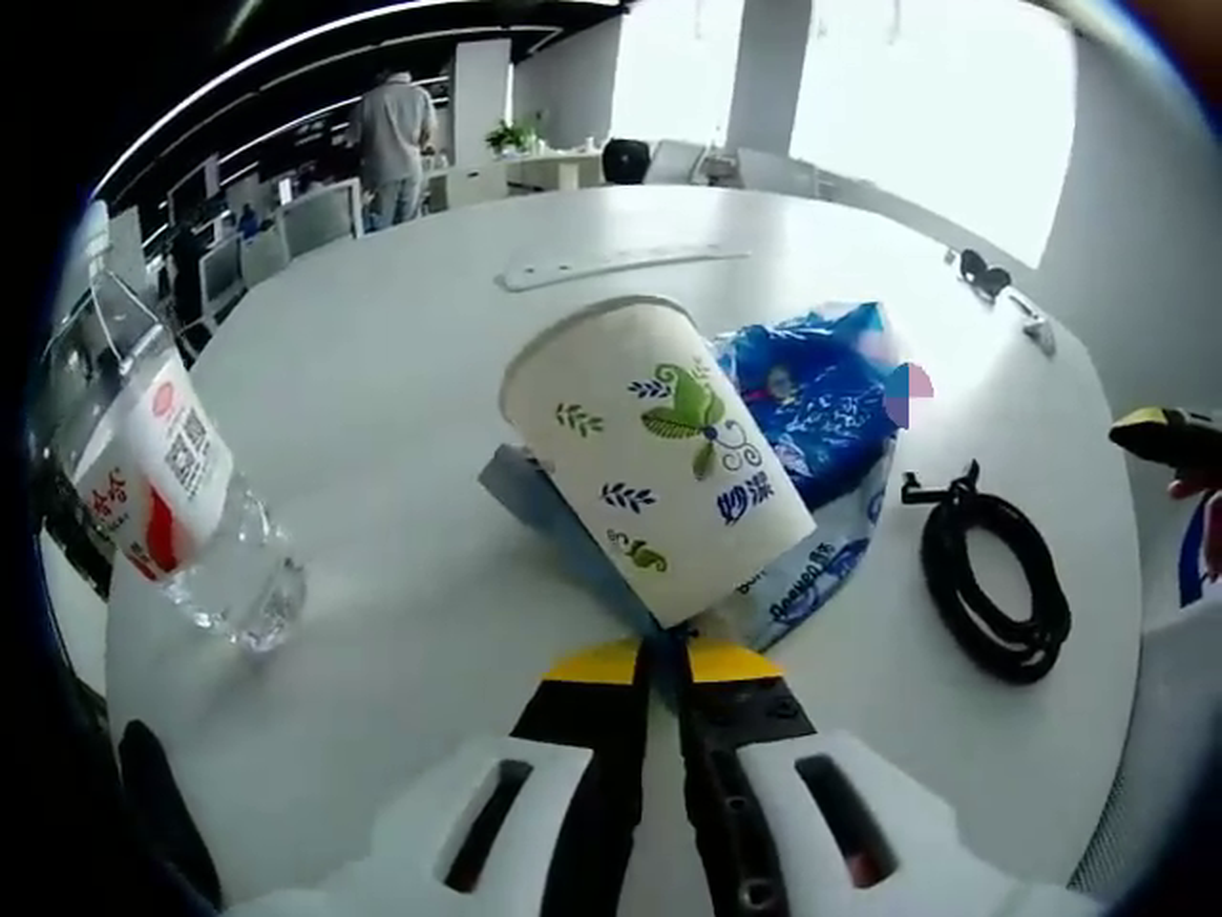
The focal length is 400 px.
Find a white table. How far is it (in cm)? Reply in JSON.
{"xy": [382, 344], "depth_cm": 24.8}
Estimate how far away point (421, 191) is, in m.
1.67
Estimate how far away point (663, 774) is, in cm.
9.6
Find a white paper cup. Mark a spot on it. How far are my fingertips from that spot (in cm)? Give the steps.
Where the fingertips would meet: at (642, 626), depth ≈ 12.4 cm
White paper cup: at (659, 459), depth ≈ 9.9 cm
Forward = object depth − fingertip depth = 9.9 − 12.4 = -2.5 cm
Right of the fingertips ≈ 0.5 cm
Down from the fingertips ≈ -5.3 cm
Distance = √(forward² + right² + down²) = √((-2.5)² + 0.5² + (-5.3)²) = 5.9 cm
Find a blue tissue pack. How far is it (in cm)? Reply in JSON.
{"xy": [821, 411], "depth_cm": 16.9}
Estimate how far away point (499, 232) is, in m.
0.47
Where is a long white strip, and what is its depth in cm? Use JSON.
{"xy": [613, 268], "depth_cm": 35.9}
